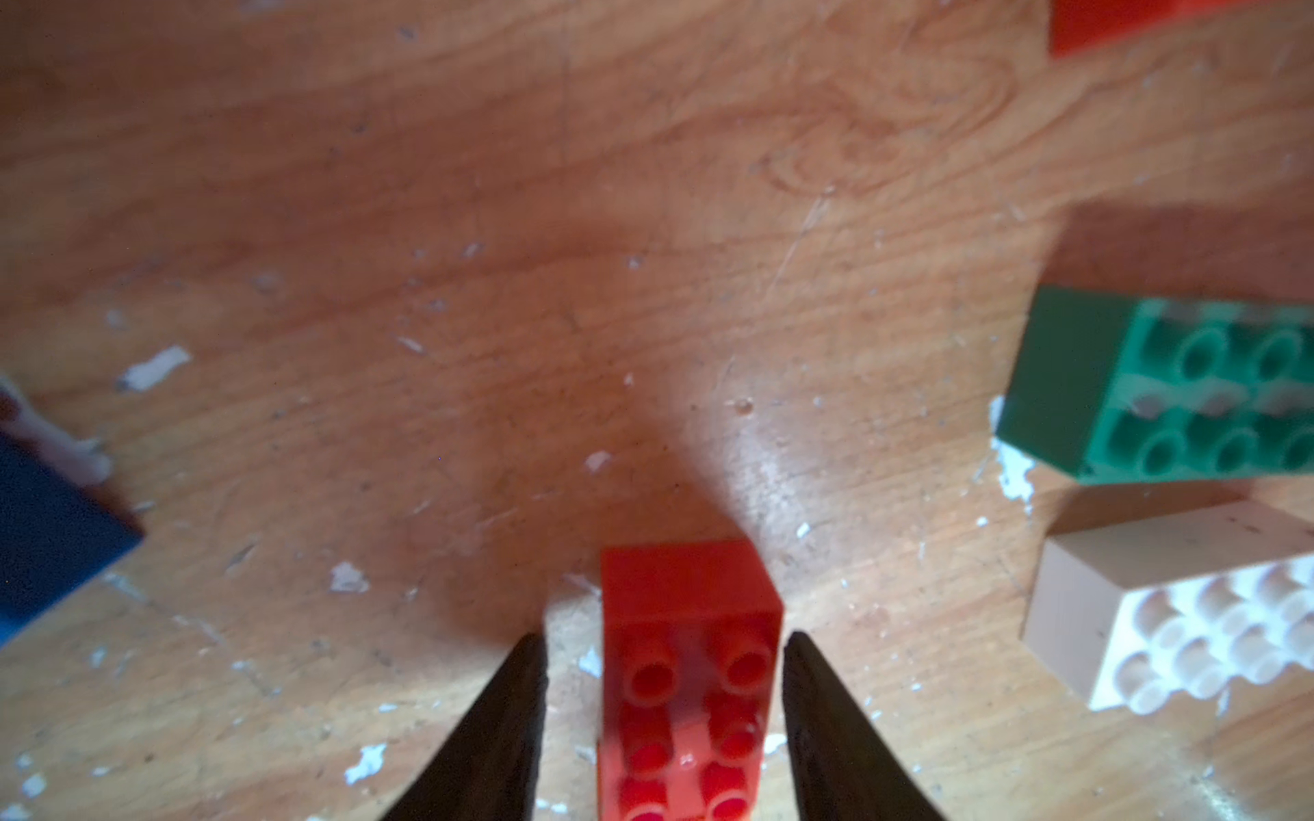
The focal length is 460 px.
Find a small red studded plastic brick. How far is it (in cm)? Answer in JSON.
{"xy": [690, 600], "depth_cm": 8.1}
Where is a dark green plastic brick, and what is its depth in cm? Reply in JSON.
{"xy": [1156, 388], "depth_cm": 8.0}
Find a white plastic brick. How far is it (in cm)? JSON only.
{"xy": [1170, 603], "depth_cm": 9.9}
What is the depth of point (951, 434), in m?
0.10
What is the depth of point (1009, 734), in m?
0.14
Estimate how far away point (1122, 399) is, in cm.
8.0
